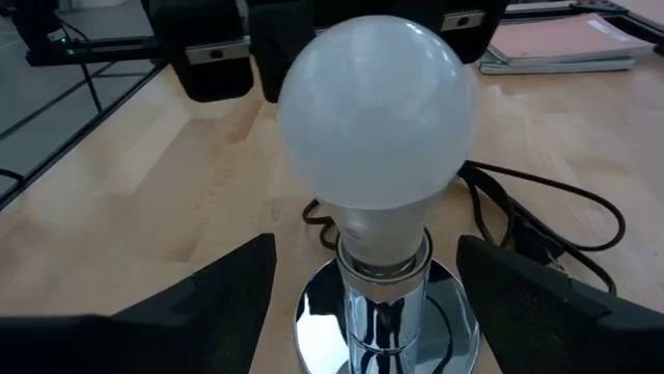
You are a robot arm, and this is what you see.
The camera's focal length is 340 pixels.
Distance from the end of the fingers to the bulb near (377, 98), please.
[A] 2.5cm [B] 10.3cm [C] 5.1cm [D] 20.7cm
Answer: C
